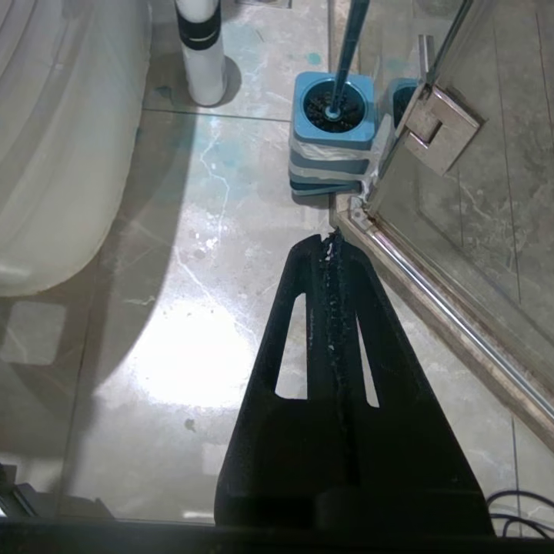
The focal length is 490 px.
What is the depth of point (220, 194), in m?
0.77
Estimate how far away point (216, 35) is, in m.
0.67
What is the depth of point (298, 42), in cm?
86.8
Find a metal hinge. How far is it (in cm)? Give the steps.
Pixel: (438, 125)
Edge pixels: (408, 108), (463, 149)
Size in the image = sqrt((463 - 408)^2 + (149 - 108)^2) = 69 px
Actual size: about 6.6 cm
Distance from the camera = focal length * actual size / size in the image = 490 * 6.6 / 69 = 46.9 cm
